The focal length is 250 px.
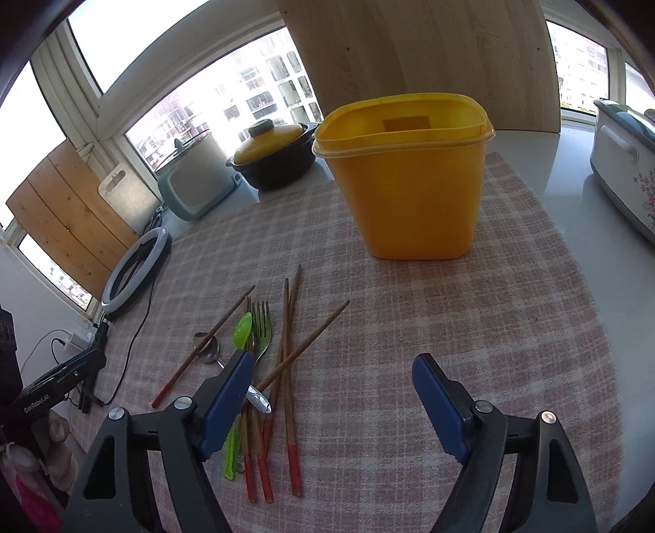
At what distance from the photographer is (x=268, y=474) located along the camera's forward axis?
0.558 ft

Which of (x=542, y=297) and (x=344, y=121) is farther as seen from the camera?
(x=344, y=121)

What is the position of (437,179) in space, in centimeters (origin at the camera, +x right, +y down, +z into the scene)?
(7.7, -7.5, 15.8)

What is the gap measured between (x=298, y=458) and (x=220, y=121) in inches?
28.82

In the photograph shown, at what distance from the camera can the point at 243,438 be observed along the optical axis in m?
0.192

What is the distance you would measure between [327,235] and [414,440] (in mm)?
251

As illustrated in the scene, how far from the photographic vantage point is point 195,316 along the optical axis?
0.316 m

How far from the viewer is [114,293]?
1.545ft

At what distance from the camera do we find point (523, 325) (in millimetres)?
172

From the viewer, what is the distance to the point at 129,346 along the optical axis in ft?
1.113

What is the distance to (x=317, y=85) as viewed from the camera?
36.3 cm

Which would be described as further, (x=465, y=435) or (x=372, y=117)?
(x=372, y=117)

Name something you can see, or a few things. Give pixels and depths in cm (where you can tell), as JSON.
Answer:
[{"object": "green plastic spoon", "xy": [242, 326], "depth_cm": 24.3}, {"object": "metal spoon", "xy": [207, 349], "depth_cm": 27.0}, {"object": "yellow container", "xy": [405, 180], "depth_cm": 16.6}, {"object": "floral rice cooker", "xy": [626, 163]}]

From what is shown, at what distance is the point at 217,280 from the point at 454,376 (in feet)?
1.059

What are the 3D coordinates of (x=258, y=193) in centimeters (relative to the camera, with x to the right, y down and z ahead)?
(-14.1, -18.2, 46.4)

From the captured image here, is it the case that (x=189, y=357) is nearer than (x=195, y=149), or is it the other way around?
(x=189, y=357)

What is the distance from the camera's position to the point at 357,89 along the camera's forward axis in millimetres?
365

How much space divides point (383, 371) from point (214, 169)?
510mm
